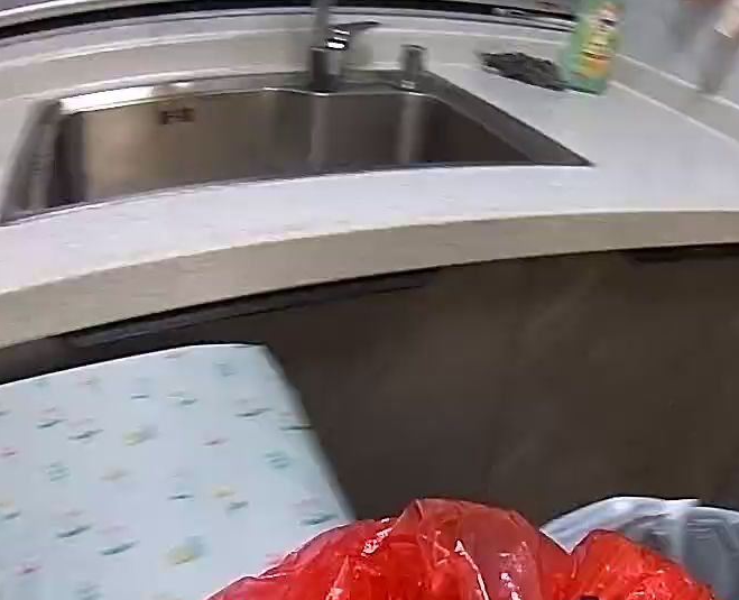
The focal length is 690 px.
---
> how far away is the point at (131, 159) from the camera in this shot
Its depth is about 34.5 inches.
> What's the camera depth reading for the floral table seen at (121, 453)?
Around 15.1 inches.
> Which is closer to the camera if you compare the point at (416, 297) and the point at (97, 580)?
Going with the point at (97, 580).
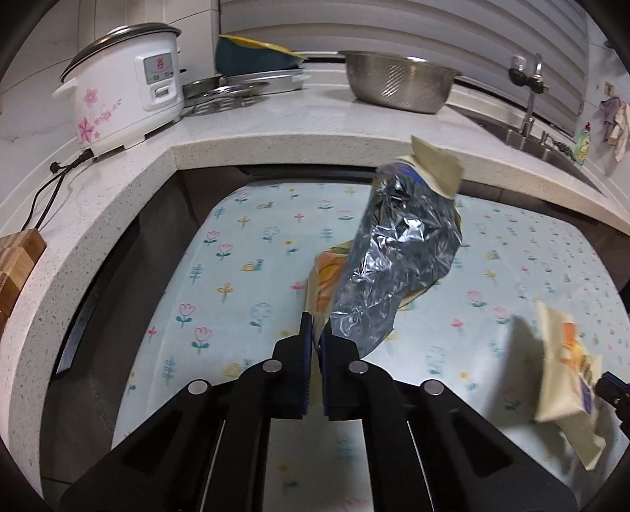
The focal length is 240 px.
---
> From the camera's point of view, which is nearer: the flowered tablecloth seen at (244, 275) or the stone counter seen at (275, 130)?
The flowered tablecloth is nearer the lens.
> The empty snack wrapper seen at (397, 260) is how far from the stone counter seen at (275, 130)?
Around 9.3 inches, point to point.
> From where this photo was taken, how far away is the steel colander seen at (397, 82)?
Somewhere near 13.6 inches.
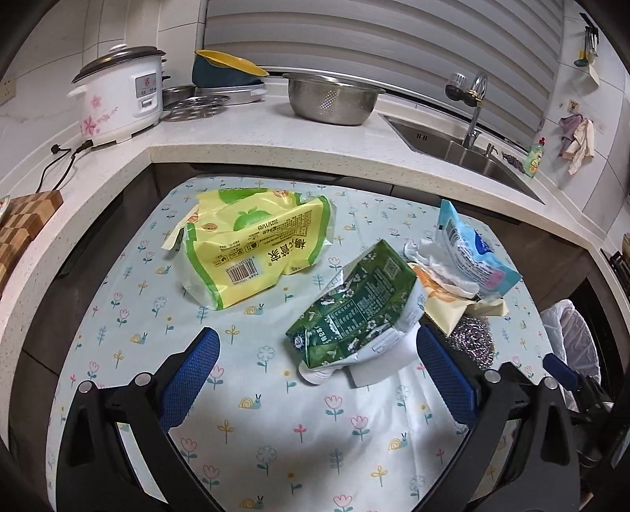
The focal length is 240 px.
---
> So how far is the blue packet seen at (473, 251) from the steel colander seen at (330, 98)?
About 18.2 inches apart.
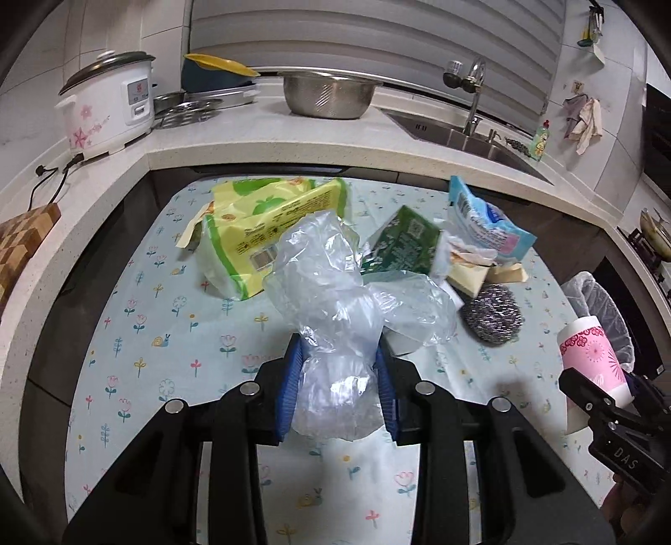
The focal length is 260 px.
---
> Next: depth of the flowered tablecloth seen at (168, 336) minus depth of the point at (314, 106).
Roughly -12.2 inches.
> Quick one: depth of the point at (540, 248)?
Depth: 27.0 inches.
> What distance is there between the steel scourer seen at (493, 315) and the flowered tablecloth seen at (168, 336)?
Straight line: 13.0 inches.
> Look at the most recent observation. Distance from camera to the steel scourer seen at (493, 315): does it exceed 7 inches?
Yes.
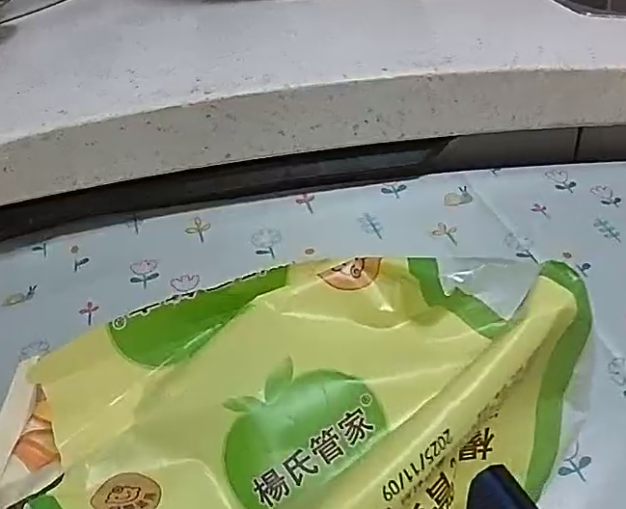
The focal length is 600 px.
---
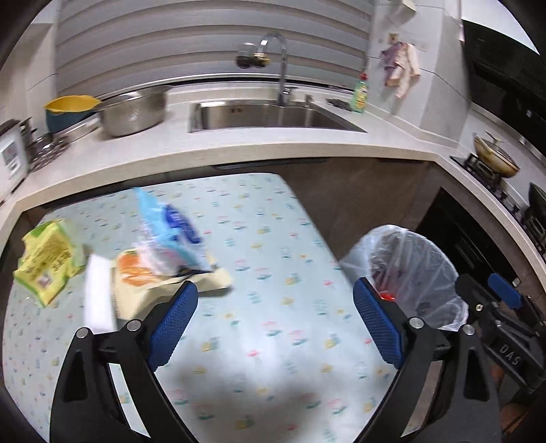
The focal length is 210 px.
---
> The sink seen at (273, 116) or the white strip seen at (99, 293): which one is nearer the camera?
The white strip sits closer.
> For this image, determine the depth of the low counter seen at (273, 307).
It's roughly 9.4 inches from the lens.
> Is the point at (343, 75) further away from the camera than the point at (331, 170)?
Yes.
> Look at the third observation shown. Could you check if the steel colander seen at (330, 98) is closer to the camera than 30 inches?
Yes.
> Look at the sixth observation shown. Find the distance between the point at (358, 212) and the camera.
Maybe 30.1 inches.
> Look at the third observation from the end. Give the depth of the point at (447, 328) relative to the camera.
Around 5.2 inches.
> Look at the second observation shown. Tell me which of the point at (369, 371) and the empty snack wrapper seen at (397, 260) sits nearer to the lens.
It looks like the point at (369, 371) is nearer.
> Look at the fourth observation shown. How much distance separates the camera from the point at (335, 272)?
Depth: 4.7 inches.
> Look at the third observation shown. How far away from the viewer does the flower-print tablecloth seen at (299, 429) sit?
6.5 inches or so.
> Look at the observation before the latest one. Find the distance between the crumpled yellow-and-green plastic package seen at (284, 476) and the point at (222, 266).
That's roughly 7.0 inches.
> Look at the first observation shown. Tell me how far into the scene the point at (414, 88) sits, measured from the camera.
It's roughly 37.6 inches from the lens.
